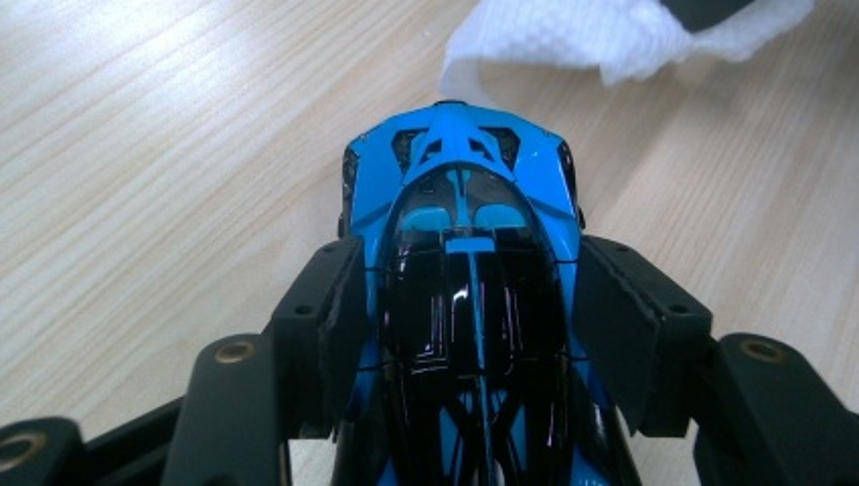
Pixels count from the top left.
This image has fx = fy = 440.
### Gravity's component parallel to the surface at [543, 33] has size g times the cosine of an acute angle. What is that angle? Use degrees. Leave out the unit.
28

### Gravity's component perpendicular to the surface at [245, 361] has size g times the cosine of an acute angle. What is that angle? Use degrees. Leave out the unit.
39

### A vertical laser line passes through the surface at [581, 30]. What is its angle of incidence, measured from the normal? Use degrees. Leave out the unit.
41

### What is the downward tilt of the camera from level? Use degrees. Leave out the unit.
65

